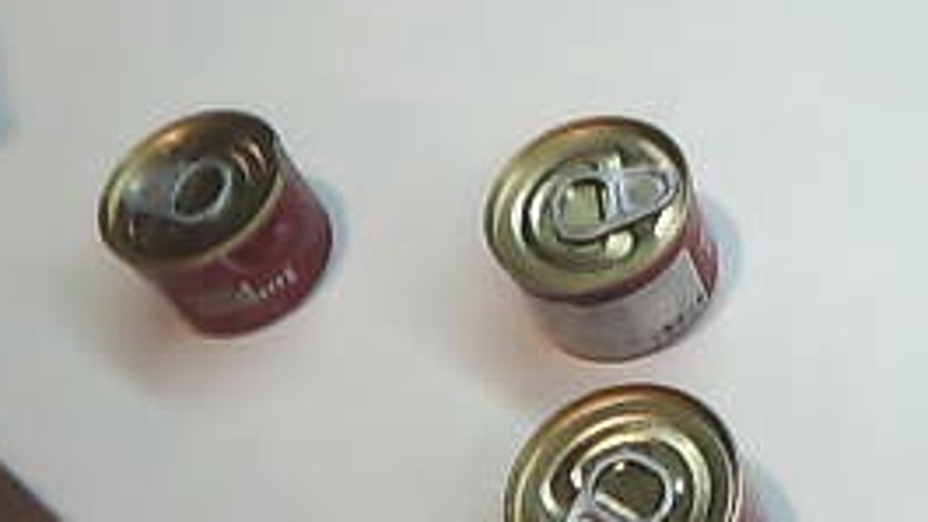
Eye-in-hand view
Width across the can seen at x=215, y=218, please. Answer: approx. 7 cm
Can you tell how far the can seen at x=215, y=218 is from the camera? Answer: approx. 43 cm
